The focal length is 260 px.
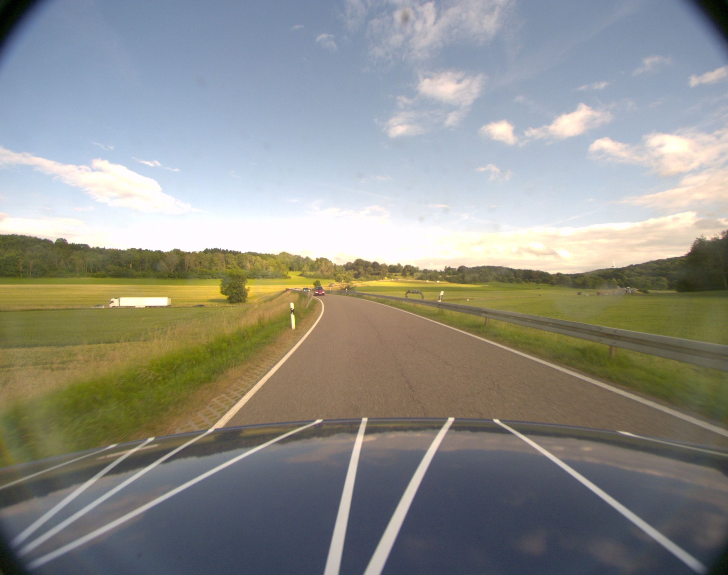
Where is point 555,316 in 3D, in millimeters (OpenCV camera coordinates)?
(36358, 5034, 48914)

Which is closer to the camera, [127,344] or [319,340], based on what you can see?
[319,340]

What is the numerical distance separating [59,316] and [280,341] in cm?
8104

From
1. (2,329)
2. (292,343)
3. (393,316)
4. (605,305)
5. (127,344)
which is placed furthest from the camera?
(605,305)

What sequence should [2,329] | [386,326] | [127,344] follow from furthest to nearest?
[2,329] → [127,344] → [386,326]

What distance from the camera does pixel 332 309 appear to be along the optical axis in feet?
65.6

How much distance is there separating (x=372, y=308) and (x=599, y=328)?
35.4m

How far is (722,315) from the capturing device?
45.2 m

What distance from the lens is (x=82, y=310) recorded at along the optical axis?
234 feet

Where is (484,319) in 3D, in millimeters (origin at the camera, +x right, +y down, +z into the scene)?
(3807, 935, 8203)

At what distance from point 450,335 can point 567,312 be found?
6152 centimetres

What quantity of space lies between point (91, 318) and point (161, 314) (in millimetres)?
11596

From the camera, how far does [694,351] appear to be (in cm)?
2377

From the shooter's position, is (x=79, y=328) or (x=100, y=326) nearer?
(x=79, y=328)

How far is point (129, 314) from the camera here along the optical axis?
6202 centimetres

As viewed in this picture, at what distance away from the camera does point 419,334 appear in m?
8.70

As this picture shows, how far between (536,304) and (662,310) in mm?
25505

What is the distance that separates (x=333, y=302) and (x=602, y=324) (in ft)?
140

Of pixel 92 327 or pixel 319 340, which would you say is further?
pixel 92 327

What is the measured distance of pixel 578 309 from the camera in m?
60.4

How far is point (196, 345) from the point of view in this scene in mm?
6498

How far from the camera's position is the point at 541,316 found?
163 ft

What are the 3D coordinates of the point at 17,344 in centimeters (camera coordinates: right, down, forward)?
(-3681, 569, 2708)
